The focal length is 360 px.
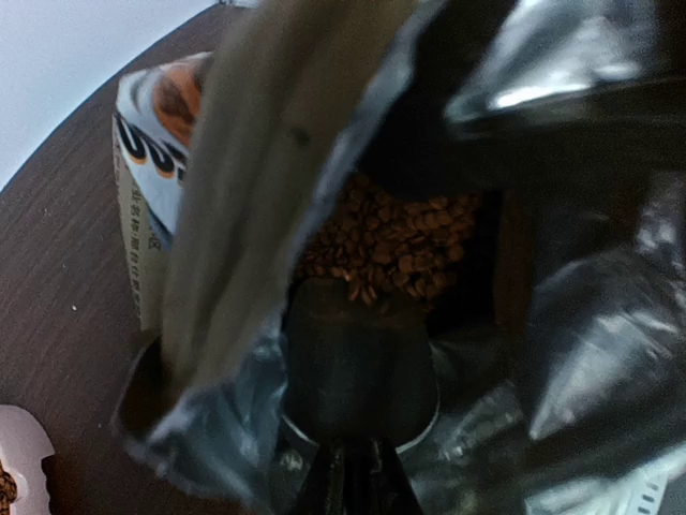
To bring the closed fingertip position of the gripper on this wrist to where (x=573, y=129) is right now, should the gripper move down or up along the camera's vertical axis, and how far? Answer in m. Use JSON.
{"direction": "up", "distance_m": 0.071}

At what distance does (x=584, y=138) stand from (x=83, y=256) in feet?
1.271

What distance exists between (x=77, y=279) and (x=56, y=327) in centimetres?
5.1

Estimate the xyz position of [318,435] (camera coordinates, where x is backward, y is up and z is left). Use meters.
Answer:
(-0.103, -0.051, 0.010)

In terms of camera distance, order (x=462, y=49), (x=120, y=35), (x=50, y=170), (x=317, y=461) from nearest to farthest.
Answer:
(x=462, y=49), (x=317, y=461), (x=50, y=170), (x=120, y=35)

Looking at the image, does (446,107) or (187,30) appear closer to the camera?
(446,107)

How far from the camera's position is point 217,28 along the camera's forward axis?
47.3 cm

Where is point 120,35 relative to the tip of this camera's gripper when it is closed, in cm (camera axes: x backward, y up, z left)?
(-32.6, 43.2, 37.9)

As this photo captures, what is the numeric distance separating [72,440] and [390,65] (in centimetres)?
33.9

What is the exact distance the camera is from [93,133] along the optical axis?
1.208ft

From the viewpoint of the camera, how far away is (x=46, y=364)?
0.240m

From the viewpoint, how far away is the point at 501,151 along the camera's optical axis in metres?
0.044

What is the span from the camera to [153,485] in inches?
8.11

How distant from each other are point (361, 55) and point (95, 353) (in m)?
0.319

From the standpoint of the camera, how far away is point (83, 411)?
0.226 m

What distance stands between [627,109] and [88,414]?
34.7cm

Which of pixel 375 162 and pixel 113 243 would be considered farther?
pixel 113 243

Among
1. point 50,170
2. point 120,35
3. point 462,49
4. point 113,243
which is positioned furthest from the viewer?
point 120,35

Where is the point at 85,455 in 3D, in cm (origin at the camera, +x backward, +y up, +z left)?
(-21.0, -15.1, 21.6)

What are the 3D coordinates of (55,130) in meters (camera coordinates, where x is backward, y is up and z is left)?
(-0.382, 0.205, 0.440)

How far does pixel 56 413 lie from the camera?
0.222 metres

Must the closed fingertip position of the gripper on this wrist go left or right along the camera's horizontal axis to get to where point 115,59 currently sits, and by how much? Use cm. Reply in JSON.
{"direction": "left", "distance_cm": 39.0}

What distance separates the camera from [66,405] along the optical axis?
22.7 cm

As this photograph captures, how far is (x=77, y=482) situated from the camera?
0.652 feet

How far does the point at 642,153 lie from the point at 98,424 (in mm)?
338

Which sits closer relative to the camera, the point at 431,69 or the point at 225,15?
the point at 431,69

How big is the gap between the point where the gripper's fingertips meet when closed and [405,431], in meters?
0.020
